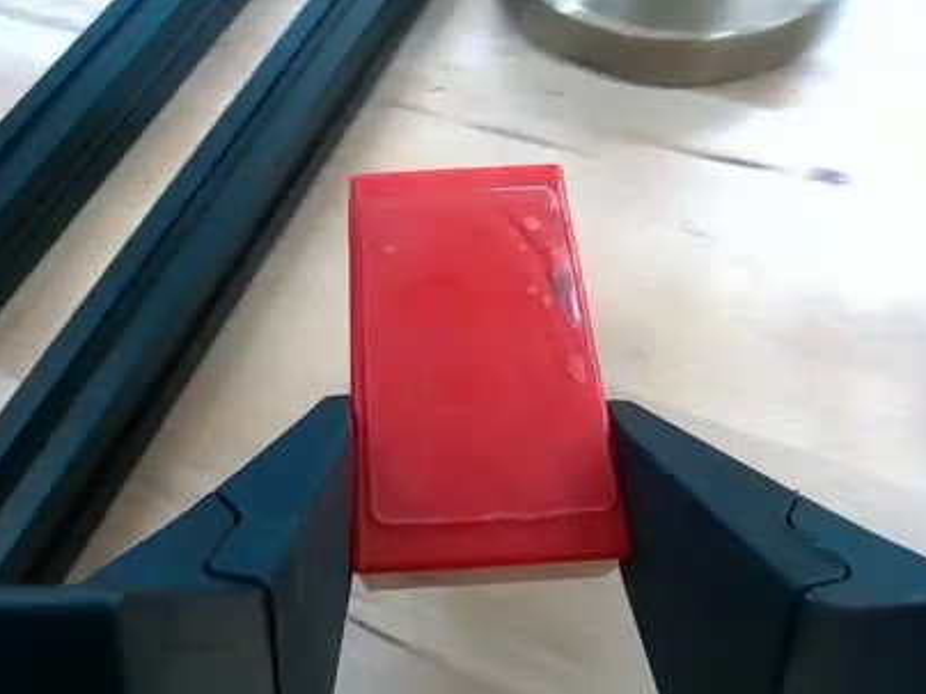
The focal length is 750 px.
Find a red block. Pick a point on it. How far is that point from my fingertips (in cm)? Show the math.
Where the fingertips would meet: at (472, 436), depth ≈ 11.0 cm
Red block: at (487, 484), depth ≈ 9.3 cm
Ahead = object depth - fingertip depth = 9.3 - 11.0 = -1.7 cm
Right of the fingertips ≈ 0.0 cm
Down from the fingertips ≈ 0.3 cm
Distance = √(ahead² + right² + down²) = √((-1.7)² + 0.0² + 0.3²) = 1.7 cm
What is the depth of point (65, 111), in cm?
18.9
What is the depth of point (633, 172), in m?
0.180
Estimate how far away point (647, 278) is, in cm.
16.4
